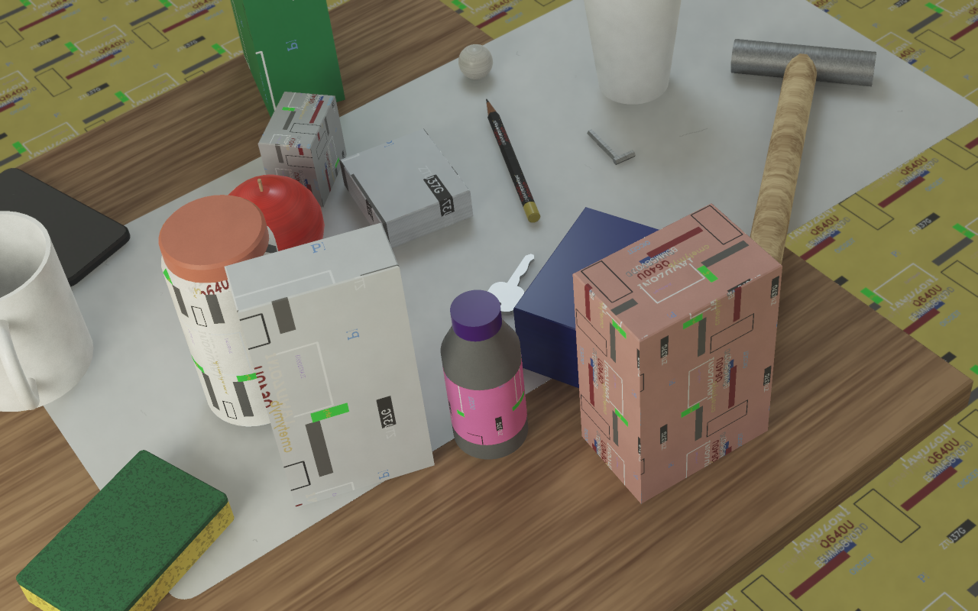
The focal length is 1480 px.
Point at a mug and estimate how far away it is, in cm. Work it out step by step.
Pixel: (37, 319)
Edge pixels: (46, 231), (46, 403)
Size in the image = 403 - 231 = 172 px
Physical size: about 12.0 cm
Depth = focal length * physical size / size in the image = 1480 * 12.0 / 172 = 103.3 cm
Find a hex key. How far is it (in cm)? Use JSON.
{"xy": [610, 150], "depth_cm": 112.7}
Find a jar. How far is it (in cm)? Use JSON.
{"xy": [209, 299], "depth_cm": 87.9}
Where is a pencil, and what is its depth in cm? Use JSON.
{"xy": [513, 165], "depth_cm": 111.8}
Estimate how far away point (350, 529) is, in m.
0.91
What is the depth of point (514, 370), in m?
0.89
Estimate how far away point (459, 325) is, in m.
0.87
